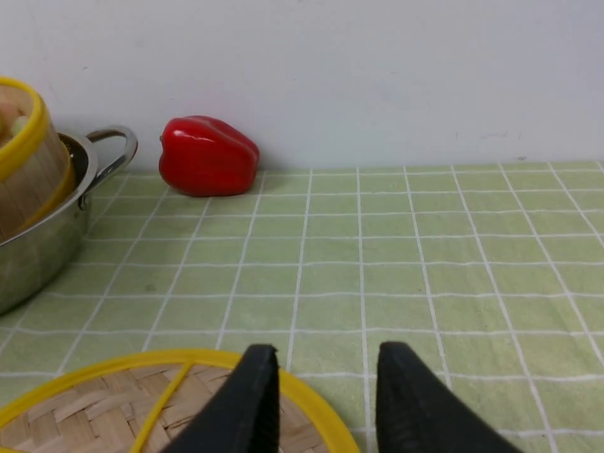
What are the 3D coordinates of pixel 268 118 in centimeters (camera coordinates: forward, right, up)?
(58.3, -3.4, 11.0)

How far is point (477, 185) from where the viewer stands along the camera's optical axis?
553mm

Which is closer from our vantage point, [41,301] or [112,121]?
[41,301]

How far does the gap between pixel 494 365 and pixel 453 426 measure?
28.8cm

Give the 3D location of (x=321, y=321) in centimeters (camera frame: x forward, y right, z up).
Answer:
(39.3, 1.3, -6.6)

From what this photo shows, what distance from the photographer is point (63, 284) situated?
17.75 inches

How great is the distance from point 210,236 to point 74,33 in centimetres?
24.0

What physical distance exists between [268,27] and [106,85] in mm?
175

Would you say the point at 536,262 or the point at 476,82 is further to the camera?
the point at 476,82

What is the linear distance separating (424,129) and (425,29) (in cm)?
9.9

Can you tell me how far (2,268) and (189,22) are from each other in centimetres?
28.2

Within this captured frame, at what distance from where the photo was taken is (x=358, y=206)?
0.531m

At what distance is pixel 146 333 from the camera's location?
1.292 feet

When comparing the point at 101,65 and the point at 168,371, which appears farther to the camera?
the point at 101,65

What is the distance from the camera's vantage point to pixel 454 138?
582 mm

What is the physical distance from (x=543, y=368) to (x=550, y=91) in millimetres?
310

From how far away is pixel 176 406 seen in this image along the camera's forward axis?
0.297 meters

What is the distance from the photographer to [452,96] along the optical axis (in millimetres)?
558

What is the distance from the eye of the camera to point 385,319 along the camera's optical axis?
39.1 cm

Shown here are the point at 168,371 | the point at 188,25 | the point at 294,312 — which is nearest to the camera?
the point at 168,371

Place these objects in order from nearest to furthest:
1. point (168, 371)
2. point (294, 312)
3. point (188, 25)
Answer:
1. point (168, 371)
2. point (294, 312)
3. point (188, 25)

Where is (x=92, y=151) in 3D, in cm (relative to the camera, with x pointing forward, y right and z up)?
(48.5, -17.6, 6.3)

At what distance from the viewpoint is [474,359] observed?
35.3 centimetres
